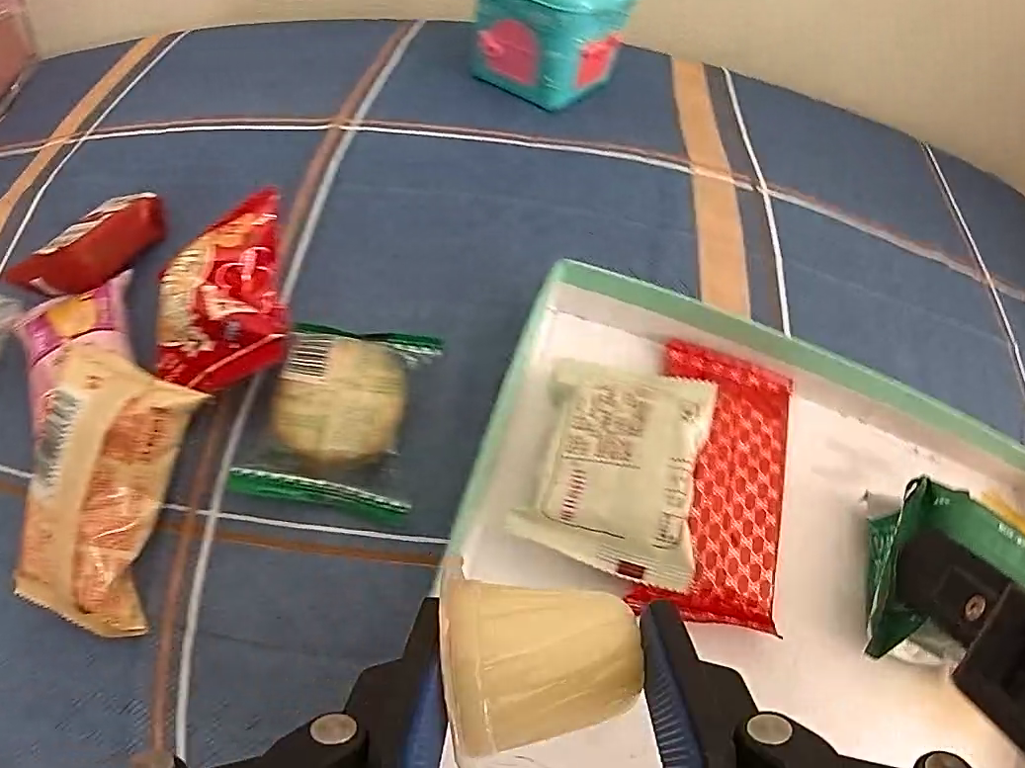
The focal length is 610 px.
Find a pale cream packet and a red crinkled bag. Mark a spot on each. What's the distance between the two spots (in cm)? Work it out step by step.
Pale cream packet: pixel (614, 464), depth ≈ 20.8 cm
Red crinkled bag: pixel (219, 301), depth ≈ 19.3 cm
Gap in the image plane ≈ 15.3 cm
Depth gap = 20.8 - 19.3 = 1.5 cm
Straight-line distance = √(gap in the image plane² + depth gap²) = √(15.3² + 1.5²) = 15.4 cm
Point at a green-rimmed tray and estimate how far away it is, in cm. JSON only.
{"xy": [802, 350], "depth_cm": 24.3}
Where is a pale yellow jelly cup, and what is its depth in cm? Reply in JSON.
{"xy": [540, 675], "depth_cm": 10.3}
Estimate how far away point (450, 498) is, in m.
0.22
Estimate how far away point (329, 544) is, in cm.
20.8
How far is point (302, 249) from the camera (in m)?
0.25
